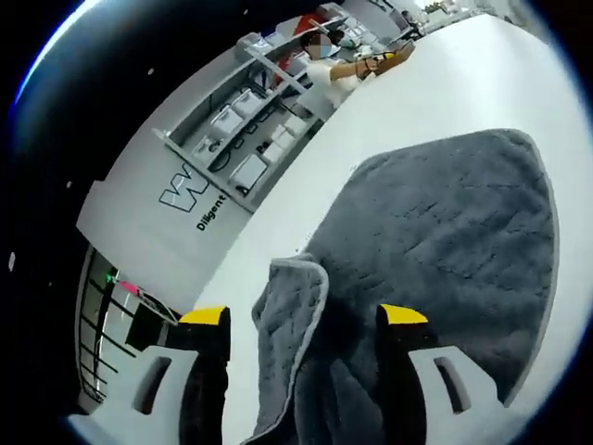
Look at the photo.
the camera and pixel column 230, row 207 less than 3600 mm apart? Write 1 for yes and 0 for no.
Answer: 1
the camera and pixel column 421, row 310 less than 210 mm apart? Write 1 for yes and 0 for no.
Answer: 1
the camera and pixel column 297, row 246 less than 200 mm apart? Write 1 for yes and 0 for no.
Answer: 0
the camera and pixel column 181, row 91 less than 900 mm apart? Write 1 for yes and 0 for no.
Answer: 0
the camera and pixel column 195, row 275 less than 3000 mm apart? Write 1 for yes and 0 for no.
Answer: 1
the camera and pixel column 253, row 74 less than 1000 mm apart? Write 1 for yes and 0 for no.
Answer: 0
